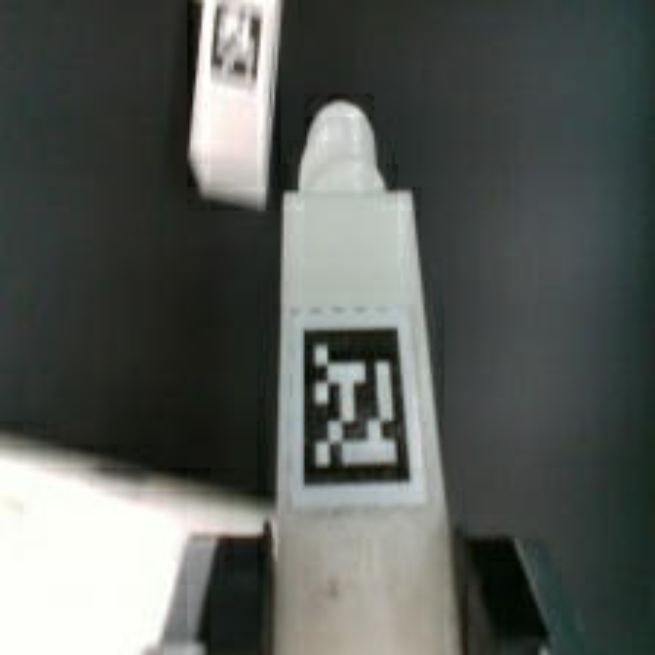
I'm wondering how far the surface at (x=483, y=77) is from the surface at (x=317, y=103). ~8.5 centimeters
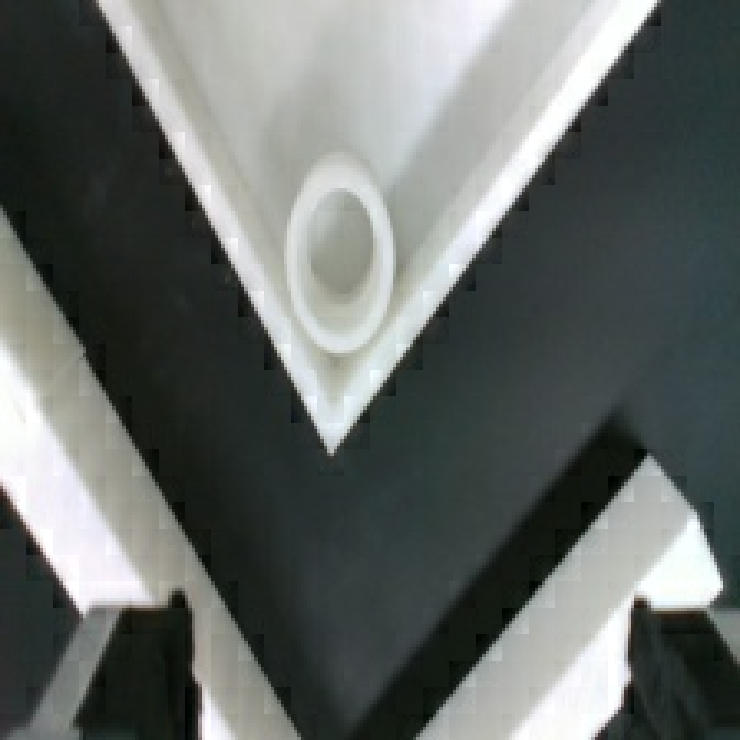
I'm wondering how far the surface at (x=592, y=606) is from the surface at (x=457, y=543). ~4.9 centimeters
